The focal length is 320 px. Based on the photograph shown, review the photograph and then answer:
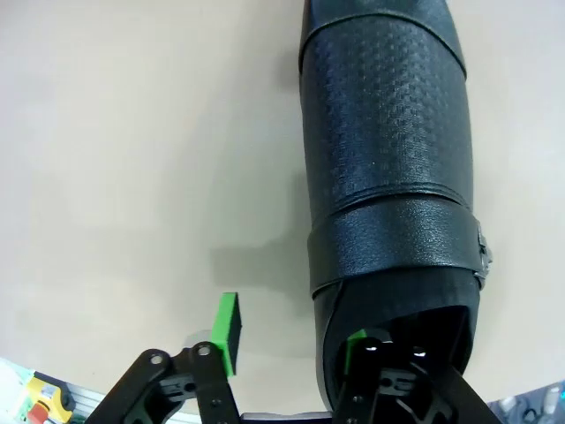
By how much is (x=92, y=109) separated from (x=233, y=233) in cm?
11.5

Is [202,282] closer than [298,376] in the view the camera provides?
Yes

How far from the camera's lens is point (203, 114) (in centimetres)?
16.2

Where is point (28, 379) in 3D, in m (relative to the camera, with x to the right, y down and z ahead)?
(-0.491, 0.312, 0.416)

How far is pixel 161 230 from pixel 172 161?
0.044 meters

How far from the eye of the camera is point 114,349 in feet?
0.732

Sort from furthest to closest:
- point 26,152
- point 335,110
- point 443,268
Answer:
point 26,152
point 335,110
point 443,268

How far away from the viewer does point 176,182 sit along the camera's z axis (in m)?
0.175

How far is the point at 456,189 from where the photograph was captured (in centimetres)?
10.1

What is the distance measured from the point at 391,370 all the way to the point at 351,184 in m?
0.064

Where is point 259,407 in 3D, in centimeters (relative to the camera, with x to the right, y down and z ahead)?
(-2.0, 16.3, 24.1)

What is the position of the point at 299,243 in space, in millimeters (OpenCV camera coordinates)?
(10, 15, 186)

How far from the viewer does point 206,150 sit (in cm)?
16.8

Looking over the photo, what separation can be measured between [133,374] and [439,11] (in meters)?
0.189

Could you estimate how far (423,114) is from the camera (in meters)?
0.103

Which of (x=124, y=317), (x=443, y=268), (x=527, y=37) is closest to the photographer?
(x=443, y=268)

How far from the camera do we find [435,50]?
109 millimetres

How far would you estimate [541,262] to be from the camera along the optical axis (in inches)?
7.48

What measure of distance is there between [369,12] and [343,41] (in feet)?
0.058

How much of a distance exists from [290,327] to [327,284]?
0.392ft

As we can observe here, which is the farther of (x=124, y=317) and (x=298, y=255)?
(x=124, y=317)

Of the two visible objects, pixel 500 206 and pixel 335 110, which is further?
pixel 500 206

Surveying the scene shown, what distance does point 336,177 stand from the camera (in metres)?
0.106
